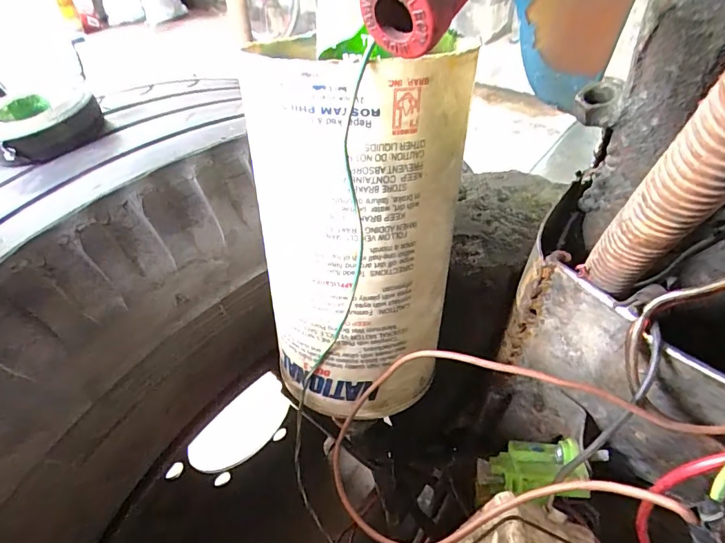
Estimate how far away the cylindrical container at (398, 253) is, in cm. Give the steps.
Endpoints: (351, 59), (342, 417)
Physical span ≈ 15.2 cm
Span in pixels = √((351 - 342)² + (417 - 59)²) = 358 px
Focal length ≈ 450 px
Distance = focal length · physical span / span in pixels = 450 · 15.2 / 358 = 19.1 cm
